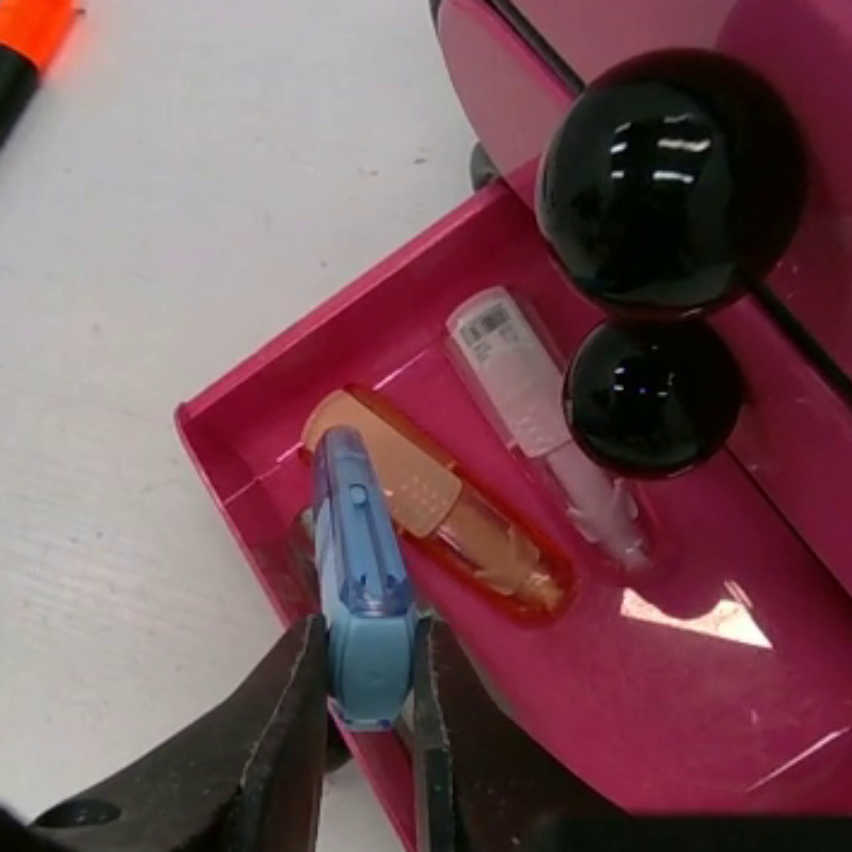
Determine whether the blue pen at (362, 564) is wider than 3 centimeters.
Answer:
nope
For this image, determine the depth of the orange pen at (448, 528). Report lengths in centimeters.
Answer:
24.3 centimeters
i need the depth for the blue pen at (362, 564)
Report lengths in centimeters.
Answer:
14.9 centimeters
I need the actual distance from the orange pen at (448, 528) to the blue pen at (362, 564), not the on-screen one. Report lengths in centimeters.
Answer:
9.5 centimeters
